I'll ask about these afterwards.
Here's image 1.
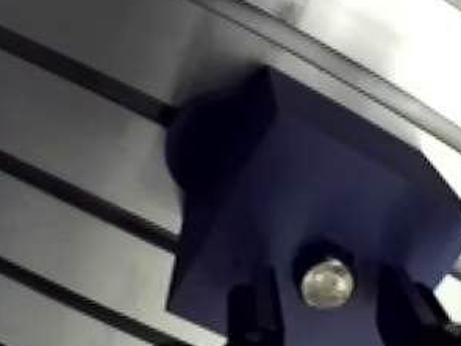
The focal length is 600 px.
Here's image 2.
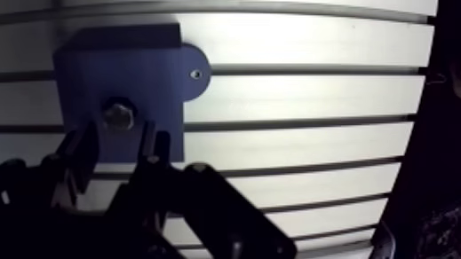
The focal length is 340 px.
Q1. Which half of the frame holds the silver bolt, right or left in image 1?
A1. right

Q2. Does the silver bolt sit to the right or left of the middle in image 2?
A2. left

